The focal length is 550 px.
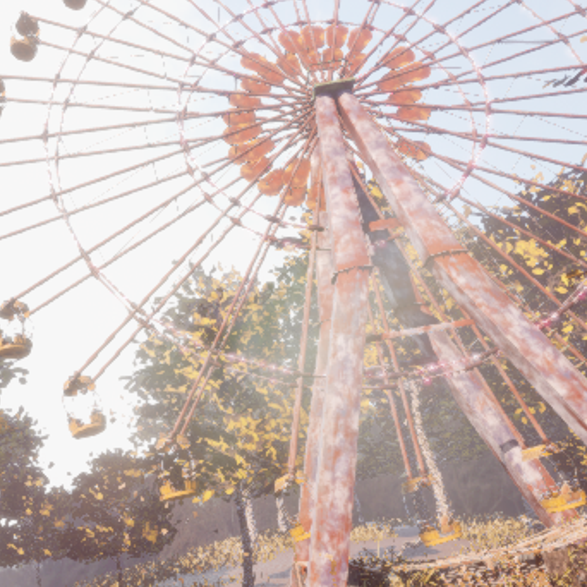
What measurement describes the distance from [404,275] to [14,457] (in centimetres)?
4202

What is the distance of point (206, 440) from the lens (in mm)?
32881

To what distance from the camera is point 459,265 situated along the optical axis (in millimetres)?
25517

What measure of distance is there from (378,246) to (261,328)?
9.80 m

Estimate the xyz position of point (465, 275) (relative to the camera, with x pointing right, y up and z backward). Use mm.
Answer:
(7167, 749, -25293)

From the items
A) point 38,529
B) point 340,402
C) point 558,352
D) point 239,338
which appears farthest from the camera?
point 38,529

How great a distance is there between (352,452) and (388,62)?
77.8 feet

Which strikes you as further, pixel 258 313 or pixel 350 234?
pixel 258 313

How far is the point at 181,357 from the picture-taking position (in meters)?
35.3

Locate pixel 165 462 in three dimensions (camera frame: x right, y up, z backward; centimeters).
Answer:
(-803, -1047, -3292)

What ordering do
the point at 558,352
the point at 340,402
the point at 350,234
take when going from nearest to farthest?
the point at 340,402
the point at 558,352
the point at 350,234

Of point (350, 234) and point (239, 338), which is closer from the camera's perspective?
point (350, 234)

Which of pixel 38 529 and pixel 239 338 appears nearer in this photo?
pixel 239 338

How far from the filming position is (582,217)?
2055 inches

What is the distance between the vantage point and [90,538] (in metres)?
37.1

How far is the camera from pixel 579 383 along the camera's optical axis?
23.1 m

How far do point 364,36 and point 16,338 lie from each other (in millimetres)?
27089

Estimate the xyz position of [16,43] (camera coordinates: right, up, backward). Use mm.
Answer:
(-18185, 16348, -33667)

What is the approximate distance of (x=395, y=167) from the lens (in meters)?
28.4

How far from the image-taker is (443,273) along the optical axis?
84.6 feet

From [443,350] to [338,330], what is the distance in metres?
9.06

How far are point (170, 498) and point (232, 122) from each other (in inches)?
876

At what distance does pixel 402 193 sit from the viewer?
27662mm
